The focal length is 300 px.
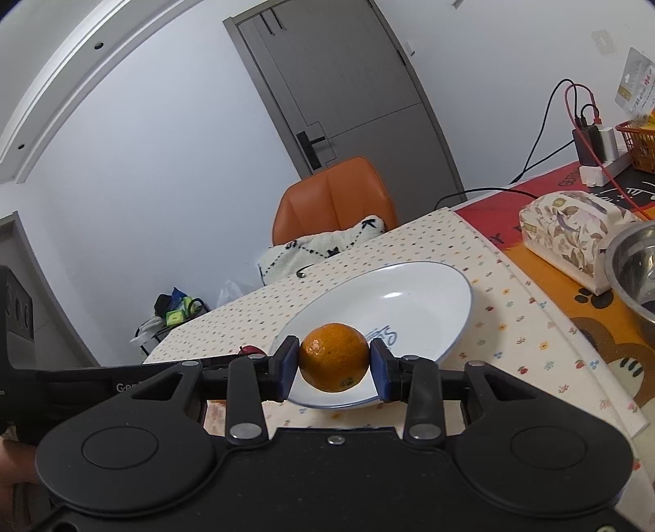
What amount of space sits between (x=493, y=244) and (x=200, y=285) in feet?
6.613

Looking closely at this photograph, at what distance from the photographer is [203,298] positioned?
2039mm

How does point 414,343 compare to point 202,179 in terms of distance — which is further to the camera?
point 202,179

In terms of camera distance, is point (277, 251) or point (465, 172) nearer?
point (277, 251)

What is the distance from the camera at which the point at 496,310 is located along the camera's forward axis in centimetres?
25.8

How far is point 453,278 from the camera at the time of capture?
11.01 inches

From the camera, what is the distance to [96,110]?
59.47 inches

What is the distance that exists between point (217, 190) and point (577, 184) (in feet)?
6.052

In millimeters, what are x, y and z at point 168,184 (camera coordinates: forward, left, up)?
(1751, 1108, 568)

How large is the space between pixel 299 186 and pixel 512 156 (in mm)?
855

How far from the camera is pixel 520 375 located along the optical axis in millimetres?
184

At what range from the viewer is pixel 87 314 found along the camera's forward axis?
6.953ft

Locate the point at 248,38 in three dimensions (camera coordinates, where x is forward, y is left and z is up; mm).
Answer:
(1412, 538, 1417)

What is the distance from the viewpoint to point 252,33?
1.401m

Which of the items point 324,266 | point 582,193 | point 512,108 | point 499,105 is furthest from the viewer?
point 499,105

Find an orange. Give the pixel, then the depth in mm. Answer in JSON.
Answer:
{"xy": [333, 362], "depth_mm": 121}

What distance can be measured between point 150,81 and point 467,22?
6.290 feet

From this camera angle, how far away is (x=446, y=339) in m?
0.239
